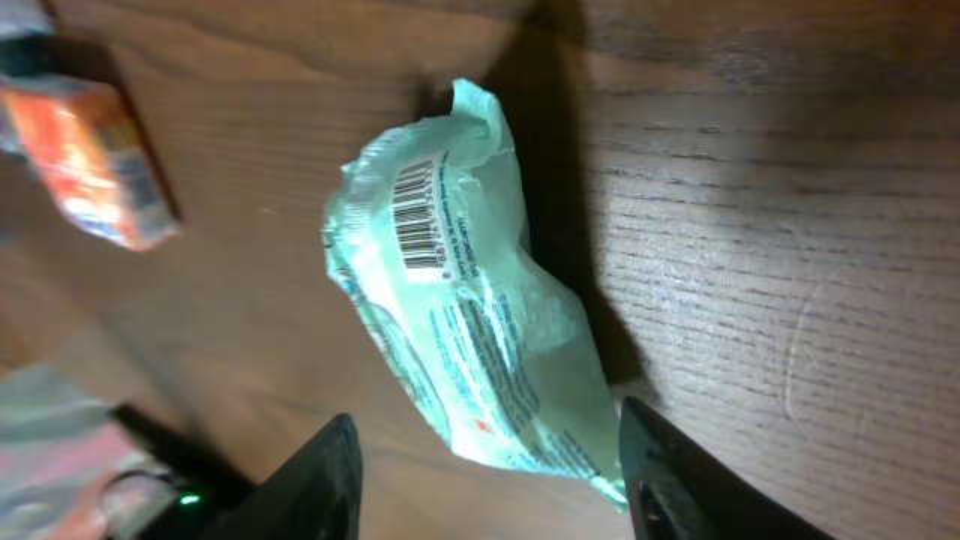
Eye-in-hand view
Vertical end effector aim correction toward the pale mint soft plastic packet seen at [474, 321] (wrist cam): up
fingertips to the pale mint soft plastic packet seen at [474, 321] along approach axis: 2.1 centimeters
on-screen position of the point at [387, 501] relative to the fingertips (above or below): below
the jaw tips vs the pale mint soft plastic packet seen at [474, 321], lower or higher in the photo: lower
